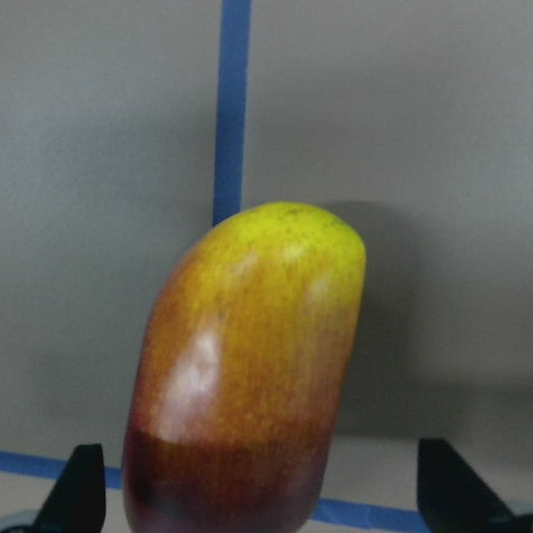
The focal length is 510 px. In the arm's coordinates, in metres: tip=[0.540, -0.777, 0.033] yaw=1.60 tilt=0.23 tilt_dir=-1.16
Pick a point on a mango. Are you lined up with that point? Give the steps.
Mango: pixel (248, 378)
Where the gripper would land: (257, 452)
Gap right in the picture ≈ 0.001 m
Gap up in the picture ≈ 0.035 m
Picture right, in the arm's axes = (cos(yaw), sin(yaw)) = (cos(1.60), sin(1.60)) = (-0.029, 1.000)
Picture up, in the arm's axes = (-sin(yaw), cos(yaw)) = (-1.000, -0.029)
Move = gap right * picture right + gap up * picture up = 0.001 * (-0.029, 1.000) + 0.035 * (-1.000, -0.029) = (-0.035, 0.000) m
Target = tip + move = (0.540, -0.777) + (-0.035, 0.000) = (0.505, -0.777) m
Length of the move = sqrt((-0.035)^2 + 0.000^2) = 0.035 m
Lined up (within 0.02 m)? 0.035 >= 0.02, so no
